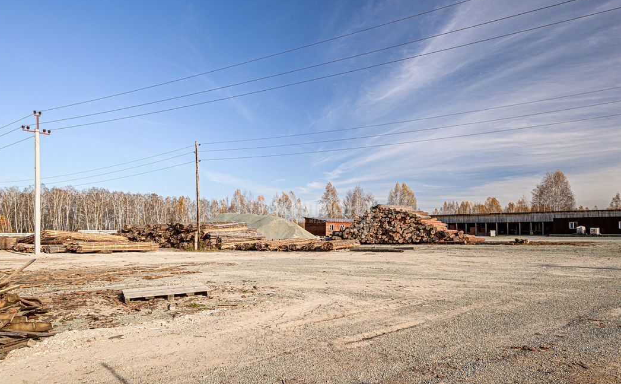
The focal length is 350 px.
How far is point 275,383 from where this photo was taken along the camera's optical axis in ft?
12.6

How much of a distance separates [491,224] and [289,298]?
5499cm

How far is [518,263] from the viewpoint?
1500cm

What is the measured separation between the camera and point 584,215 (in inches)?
1841

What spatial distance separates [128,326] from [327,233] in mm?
44551

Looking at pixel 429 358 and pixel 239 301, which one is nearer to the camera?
pixel 429 358

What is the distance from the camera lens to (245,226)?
30.8 metres

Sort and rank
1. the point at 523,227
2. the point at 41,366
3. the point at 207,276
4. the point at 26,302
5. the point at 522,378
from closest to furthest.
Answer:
the point at 522,378
the point at 41,366
the point at 26,302
the point at 207,276
the point at 523,227

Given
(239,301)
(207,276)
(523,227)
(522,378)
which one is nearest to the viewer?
(522,378)

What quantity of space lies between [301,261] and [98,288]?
9.62m

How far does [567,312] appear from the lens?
652 centimetres

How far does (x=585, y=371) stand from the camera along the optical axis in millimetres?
3856

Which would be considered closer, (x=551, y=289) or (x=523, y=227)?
(x=551, y=289)

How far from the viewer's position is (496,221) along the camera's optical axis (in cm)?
5430

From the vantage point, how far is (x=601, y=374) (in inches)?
148

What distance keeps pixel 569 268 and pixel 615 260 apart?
4518mm

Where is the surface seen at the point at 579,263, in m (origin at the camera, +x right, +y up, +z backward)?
(11.48, -3.09, -14.44)

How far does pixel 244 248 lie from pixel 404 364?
24.3 metres

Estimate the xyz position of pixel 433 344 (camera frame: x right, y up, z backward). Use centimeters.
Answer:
(177, -220, -491)

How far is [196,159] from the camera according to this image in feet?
100

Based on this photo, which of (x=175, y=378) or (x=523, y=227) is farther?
(x=523, y=227)

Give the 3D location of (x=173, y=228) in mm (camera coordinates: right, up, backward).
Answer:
(-11892, -3225, -30884)

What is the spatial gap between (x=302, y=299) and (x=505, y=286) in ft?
18.7
